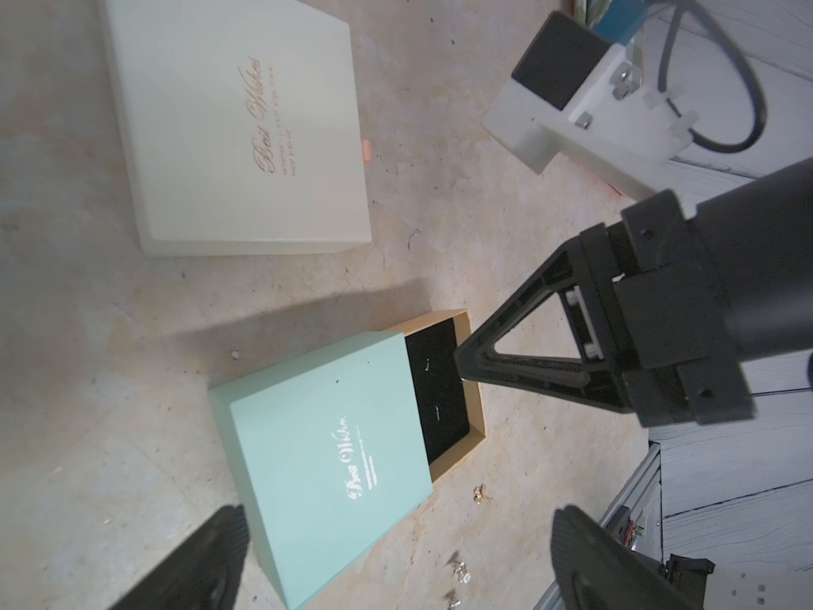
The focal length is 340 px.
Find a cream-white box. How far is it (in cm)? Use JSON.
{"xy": [233, 74], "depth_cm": 12.8}
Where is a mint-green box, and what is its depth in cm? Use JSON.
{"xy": [318, 420], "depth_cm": 14.9}
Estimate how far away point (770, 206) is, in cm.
9.8
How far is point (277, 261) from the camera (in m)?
0.174
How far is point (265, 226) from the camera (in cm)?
13.6
